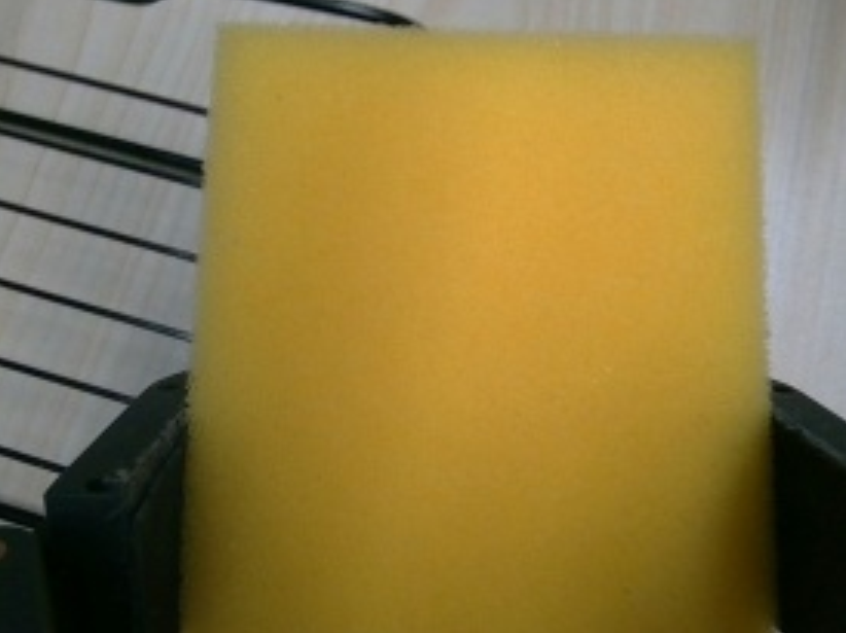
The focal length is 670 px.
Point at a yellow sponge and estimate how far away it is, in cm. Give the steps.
Location: (480, 473)
Endpoints: (196, 381), (764, 381)
Size in pixels = 764 - 196 = 568 px
True size ≈ 6.5 cm
Distance = focal length · true size / size in pixels = 670 · 6.5 / 568 = 7.7 cm
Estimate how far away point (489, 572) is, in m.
0.073
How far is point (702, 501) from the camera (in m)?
0.075
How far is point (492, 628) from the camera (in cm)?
7.3
